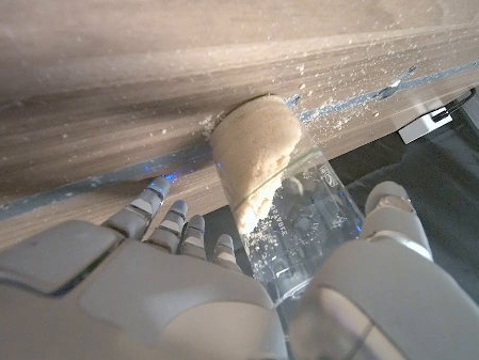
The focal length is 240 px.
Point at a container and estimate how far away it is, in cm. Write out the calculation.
Position in the image: (298, 215)
Endpoints: (236, 222), (328, 163)
Apparent span = √((328 - 236)² + (222 - 163)²) = 109 px
Actual span ≈ 7.1 cm
Distance = focal length × actual span / apparent span = 240 × 7.1 / 109 = 15.6 cm
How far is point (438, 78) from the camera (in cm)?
33.7
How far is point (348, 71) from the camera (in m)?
0.177
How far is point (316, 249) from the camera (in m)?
0.140
